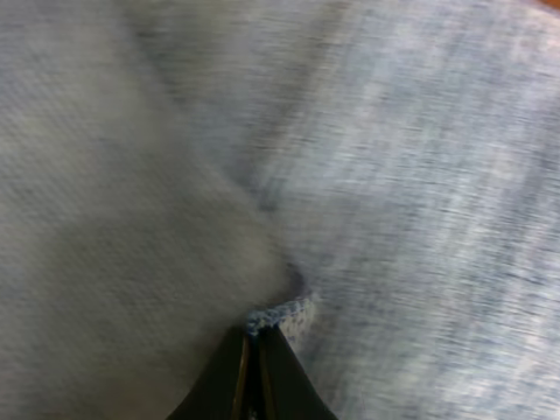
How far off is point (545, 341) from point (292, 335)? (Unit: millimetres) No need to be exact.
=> 68
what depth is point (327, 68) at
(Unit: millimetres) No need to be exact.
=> 118
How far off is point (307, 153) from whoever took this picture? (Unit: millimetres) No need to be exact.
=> 113
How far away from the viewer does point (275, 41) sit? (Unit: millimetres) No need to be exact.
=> 119
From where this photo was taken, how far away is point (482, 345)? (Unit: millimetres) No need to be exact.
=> 105
